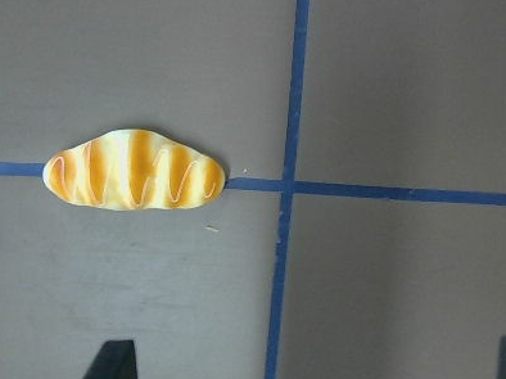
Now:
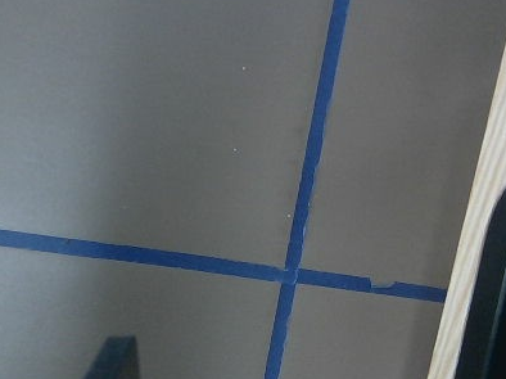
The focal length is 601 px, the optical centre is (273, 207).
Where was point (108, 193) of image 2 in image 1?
[442, 150]
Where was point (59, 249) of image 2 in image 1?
[407, 195]
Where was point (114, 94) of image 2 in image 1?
[446, 75]
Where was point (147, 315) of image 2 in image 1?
[471, 242]
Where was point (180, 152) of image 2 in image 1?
[495, 114]
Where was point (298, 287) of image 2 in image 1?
out of view
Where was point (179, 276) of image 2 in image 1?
[495, 210]
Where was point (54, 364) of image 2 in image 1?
[404, 282]
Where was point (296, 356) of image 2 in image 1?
out of view
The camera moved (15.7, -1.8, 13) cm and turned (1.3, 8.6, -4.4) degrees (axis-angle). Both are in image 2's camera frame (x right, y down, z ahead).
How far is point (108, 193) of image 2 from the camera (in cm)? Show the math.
Match in image 1: (442, 150)
Lens distortion: small
With the camera's turn undone = (442, 150) rotated by (-1.3, -8.6, 4.4) degrees = (351, 175)
Disparity in x = 351 - 108 = 243 px
Pixels from centre = 351 - 273 = 78 px
Depth = (focal length * move right - pixels from centre * move ahead) / disparity = (601 * 15.7 - 78 * 13) / 243 = (9435.7 - 1014) / 243 = 8421.7 / 243 = 34.7 cm
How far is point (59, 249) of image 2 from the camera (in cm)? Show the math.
Match in image 1: (407, 195)
Lens distortion: small
With the camera's turn undone = (407, 195) rotated by (-1.3, -8.6, 4.4) degrees = (315, 215)
Disparity in x = 315 - 59 = 256 px
Pixels from centre = 315 - 273 = 42 px
Depth = (focal length * move right - pixels from centre * move ahead) / disparity = (601 * 15.7 - 42 * 13) / 256 = (9435.7 - 546) / 256 = 8889.7 / 256 = 34.7 cm
